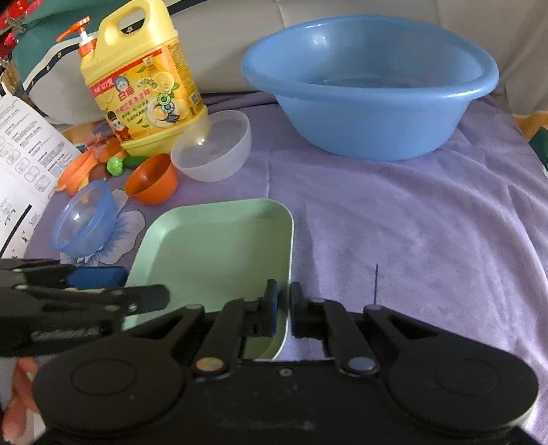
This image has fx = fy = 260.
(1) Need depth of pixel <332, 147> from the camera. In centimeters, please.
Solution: 24 cm
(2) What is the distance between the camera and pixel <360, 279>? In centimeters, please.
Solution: 17 cm
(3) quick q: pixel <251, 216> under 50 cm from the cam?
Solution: Yep
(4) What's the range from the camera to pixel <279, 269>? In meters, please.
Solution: 0.17 m
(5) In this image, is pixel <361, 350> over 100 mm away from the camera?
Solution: Nope
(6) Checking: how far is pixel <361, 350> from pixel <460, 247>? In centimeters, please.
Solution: 15 cm
